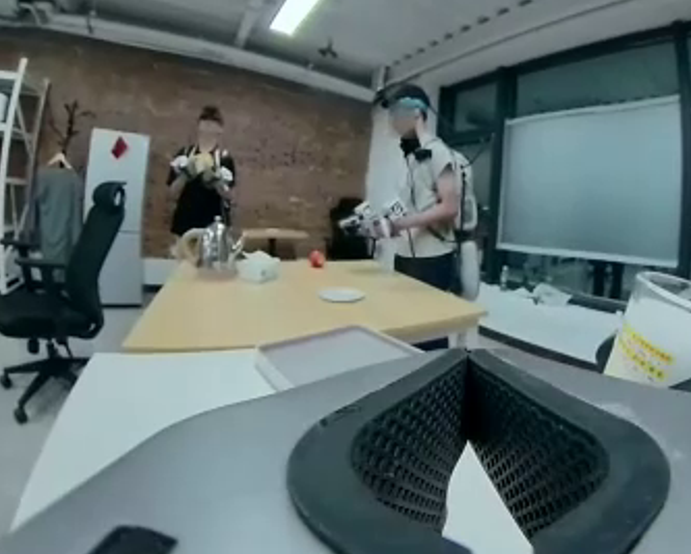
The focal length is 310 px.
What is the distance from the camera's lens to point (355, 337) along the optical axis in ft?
2.51

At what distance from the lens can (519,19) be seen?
167.9 centimetres

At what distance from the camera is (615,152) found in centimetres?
156.7

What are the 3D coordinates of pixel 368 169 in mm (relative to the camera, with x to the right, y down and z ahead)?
(259, -1437, 4123)

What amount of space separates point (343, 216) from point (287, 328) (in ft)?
10.32

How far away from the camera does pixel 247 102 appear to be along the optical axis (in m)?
3.36

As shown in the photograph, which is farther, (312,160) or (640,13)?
(312,160)

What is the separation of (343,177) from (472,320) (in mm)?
3387

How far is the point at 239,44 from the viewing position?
291.8 cm

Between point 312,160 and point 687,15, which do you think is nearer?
point 687,15

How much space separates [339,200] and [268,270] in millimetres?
2904

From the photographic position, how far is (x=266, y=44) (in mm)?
3197

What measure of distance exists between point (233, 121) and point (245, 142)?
0.27 meters

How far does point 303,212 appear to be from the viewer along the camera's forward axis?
392.4 cm

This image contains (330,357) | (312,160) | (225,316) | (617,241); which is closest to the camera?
(330,357)

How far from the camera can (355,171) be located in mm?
4063

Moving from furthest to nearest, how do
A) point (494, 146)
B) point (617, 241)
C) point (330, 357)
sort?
point (494, 146), point (617, 241), point (330, 357)

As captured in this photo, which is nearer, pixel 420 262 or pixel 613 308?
pixel 420 262

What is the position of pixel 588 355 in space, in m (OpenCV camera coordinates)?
(1.627, 0.665, 1.812)

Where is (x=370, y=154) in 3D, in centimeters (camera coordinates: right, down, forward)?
(27.4, -162.7, 406.0)

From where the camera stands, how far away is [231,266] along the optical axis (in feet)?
4.33

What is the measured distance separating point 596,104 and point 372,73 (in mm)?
2966

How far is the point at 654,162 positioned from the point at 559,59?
4.213ft
